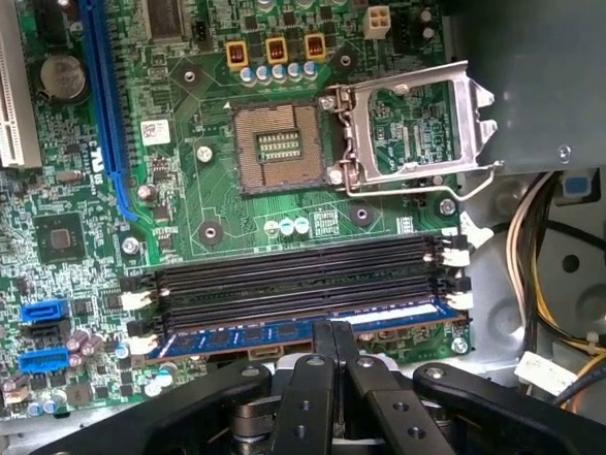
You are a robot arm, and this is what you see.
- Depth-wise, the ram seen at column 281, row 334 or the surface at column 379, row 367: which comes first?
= surface at column 379, row 367
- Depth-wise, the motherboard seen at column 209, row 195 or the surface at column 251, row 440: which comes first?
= surface at column 251, row 440
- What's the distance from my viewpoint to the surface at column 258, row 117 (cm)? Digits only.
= 19
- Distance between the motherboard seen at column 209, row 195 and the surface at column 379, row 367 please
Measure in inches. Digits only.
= 5
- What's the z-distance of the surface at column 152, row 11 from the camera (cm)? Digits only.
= 19
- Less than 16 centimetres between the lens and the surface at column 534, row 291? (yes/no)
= No.
